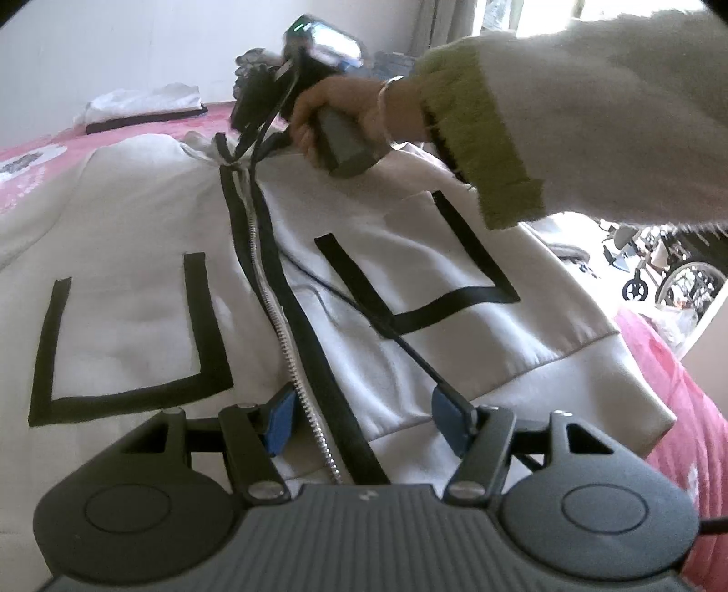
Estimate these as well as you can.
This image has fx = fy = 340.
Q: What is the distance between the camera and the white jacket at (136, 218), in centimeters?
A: 24.1 cm
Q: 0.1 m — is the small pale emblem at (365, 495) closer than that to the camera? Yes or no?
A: yes
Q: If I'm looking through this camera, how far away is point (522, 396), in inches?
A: 6.4 in
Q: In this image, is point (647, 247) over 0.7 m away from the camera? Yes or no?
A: yes
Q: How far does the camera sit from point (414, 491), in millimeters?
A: 60 mm
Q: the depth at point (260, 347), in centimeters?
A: 17.0 cm
